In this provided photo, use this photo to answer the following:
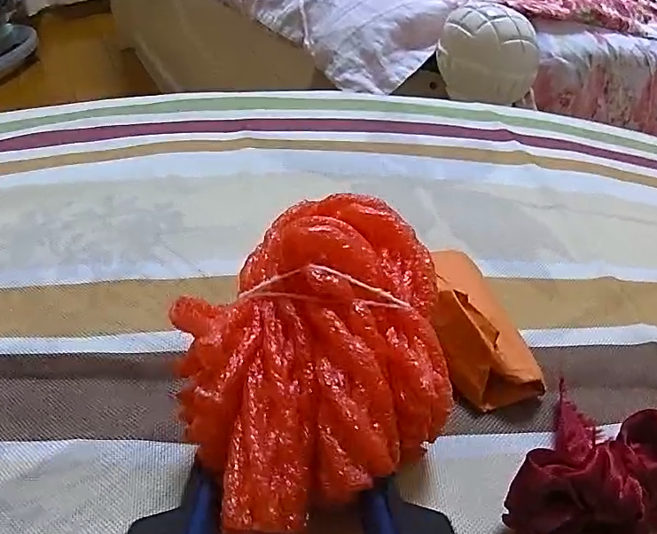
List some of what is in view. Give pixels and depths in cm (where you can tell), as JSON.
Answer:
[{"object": "orange foam net", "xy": [325, 352]}, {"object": "dark red cloth", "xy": [609, 494], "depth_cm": 10.2}]

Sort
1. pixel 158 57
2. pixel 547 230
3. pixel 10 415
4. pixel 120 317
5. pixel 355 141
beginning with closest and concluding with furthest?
pixel 10 415
pixel 120 317
pixel 547 230
pixel 355 141
pixel 158 57

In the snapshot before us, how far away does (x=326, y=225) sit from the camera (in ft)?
0.369

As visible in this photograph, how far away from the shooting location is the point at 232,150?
0.221m

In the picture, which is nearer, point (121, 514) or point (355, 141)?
point (121, 514)

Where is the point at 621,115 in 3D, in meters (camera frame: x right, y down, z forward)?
(0.391, -0.211, 0.632)

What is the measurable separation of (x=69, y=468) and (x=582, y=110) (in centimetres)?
63.7

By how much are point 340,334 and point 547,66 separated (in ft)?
1.677

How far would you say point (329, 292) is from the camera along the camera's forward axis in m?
0.105

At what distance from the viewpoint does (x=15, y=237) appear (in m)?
0.174

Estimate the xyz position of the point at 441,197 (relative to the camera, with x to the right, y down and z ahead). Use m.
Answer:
(0.044, -0.028, 0.210)

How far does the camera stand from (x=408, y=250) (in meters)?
0.121

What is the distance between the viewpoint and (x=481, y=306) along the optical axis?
0.481 ft

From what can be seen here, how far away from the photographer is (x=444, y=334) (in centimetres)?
14.2

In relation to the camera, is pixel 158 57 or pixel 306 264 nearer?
pixel 306 264

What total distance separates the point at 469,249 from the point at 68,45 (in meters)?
2.286

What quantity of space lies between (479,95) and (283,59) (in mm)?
245

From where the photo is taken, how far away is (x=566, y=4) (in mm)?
529
